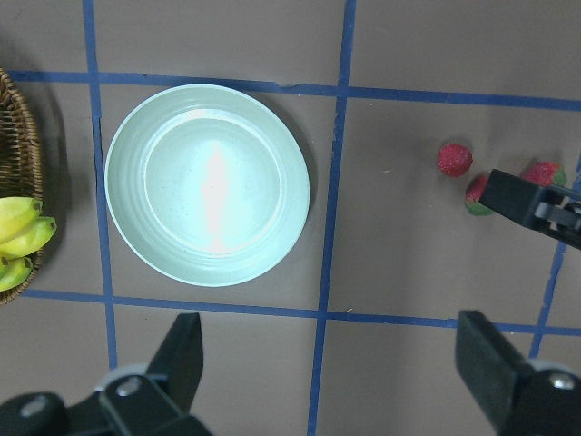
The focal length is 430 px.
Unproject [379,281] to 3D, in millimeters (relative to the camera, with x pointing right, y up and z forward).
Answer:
(87, -68, 450)

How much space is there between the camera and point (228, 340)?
1.565ft

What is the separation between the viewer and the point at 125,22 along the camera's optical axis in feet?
1.26

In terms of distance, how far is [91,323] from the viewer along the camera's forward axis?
0.48m

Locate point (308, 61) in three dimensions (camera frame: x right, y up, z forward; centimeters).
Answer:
(0.9, 14.2, 38.9)

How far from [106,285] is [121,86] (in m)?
0.21

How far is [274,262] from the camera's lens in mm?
422

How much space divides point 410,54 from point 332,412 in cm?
40.0

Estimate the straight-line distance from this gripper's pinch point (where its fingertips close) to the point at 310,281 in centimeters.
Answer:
29.5

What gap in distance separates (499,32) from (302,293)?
0.31 meters

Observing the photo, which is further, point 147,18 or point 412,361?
point 412,361

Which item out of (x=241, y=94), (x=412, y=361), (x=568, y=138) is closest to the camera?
(x=241, y=94)

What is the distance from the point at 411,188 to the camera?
1.377 feet

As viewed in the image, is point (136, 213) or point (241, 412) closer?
point (136, 213)

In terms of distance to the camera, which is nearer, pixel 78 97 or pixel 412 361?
pixel 78 97

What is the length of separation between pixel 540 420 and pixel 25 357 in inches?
22.20

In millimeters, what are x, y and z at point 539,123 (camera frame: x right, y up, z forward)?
(227, 88, 398)

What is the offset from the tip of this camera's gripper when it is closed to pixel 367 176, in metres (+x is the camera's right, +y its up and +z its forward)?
(0.057, 0.078, 0.259)

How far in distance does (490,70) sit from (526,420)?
373 mm

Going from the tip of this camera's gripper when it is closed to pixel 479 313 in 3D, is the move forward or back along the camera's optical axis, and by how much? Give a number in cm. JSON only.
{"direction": "back", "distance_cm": 2.1}

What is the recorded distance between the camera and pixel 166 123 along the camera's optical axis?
1.307 ft

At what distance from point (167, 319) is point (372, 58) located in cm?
34.5

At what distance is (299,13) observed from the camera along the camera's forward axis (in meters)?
0.38

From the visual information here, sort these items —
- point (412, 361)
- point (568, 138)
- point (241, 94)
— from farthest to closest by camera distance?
point (412, 361) → point (568, 138) → point (241, 94)

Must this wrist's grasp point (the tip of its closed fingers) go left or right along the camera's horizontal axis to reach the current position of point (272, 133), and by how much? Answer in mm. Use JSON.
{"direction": "left", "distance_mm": 35}

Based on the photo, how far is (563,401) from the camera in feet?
0.30

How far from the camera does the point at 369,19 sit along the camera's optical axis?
1.237 feet
